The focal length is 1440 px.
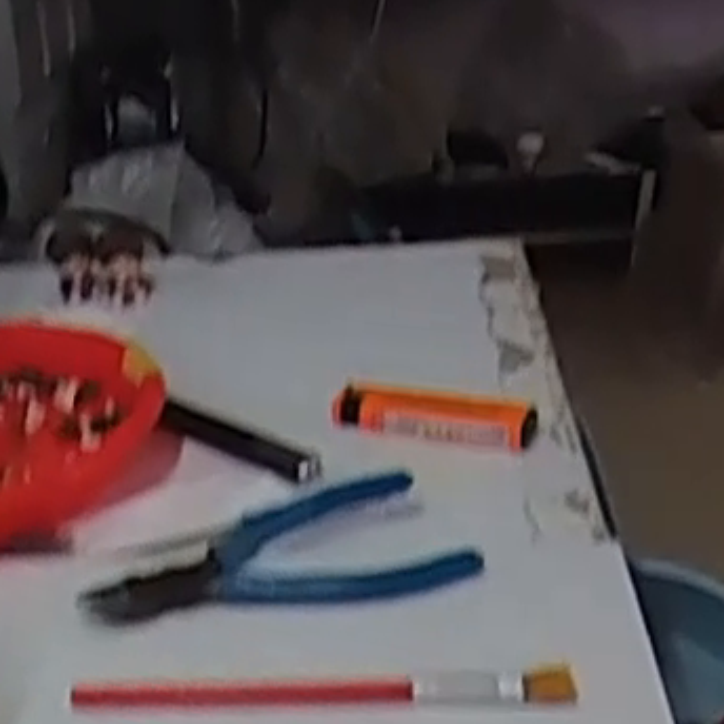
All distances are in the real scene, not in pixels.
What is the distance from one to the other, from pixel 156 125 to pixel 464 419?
42.2 cm

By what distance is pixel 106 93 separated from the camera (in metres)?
0.89

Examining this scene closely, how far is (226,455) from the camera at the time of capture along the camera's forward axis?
1.846 ft

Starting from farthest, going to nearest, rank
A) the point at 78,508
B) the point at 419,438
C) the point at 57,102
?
the point at 57,102, the point at 419,438, the point at 78,508

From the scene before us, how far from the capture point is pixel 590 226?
2630 millimetres

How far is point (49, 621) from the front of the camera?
1.482 feet

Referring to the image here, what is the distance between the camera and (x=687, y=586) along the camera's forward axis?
889 mm

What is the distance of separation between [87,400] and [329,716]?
22.8cm

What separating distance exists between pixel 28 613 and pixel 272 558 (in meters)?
0.08

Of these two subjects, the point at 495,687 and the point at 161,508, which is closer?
the point at 495,687

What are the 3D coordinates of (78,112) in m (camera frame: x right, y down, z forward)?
(-0.180, -0.158, 0.902)

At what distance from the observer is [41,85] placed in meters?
0.85

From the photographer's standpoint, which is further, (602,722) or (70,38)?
(70,38)

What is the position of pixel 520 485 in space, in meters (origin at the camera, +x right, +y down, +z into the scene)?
(0.058, 0.045, 0.535)

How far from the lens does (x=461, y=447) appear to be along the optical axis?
1.851ft

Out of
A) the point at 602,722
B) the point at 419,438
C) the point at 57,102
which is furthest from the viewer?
the point at 57,102

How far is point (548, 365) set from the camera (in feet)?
2.04

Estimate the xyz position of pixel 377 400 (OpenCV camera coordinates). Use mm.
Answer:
(6, 16, 585)

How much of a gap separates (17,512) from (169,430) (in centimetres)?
9.5

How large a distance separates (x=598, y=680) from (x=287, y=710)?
0.09m

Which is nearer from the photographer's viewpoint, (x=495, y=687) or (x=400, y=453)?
(x=495, y=687)

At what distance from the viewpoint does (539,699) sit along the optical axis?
41.4cm

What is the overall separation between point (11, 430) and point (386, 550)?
18.6cm
